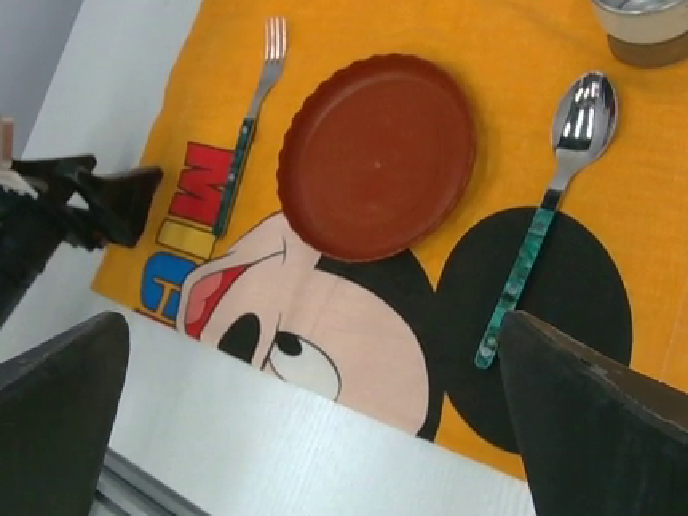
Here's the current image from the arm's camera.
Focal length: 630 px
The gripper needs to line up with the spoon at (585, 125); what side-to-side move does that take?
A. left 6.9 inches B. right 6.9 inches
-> B
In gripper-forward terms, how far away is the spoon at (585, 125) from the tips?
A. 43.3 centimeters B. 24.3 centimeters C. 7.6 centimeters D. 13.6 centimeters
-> B
